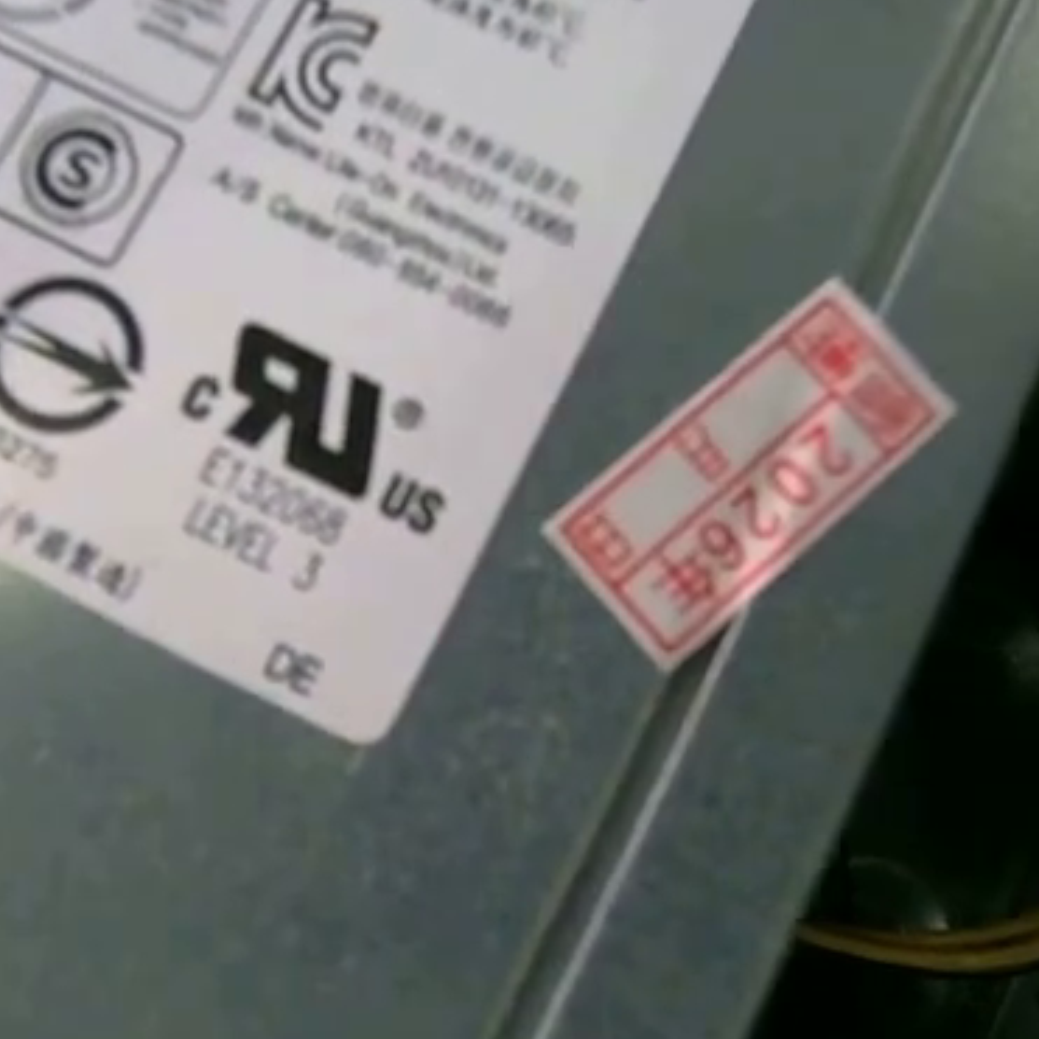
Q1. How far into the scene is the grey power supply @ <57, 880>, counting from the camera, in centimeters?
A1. 4 cm

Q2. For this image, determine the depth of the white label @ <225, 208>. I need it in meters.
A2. 0.04 m

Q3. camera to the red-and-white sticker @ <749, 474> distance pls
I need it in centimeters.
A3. 4 cm

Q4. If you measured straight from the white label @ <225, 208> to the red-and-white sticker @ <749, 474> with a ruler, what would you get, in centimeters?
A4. 2 cm

